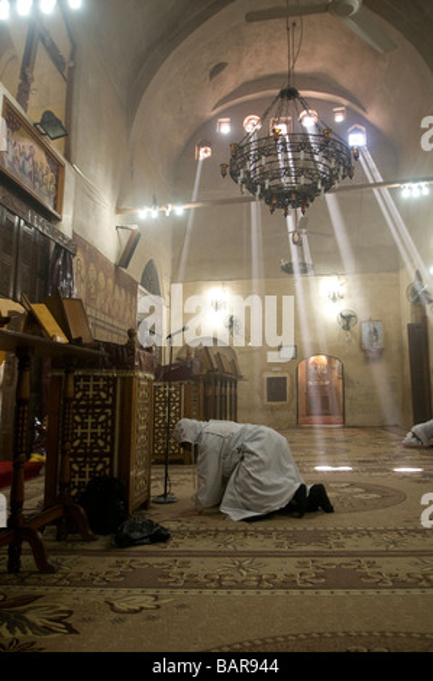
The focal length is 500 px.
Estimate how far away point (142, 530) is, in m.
3.020
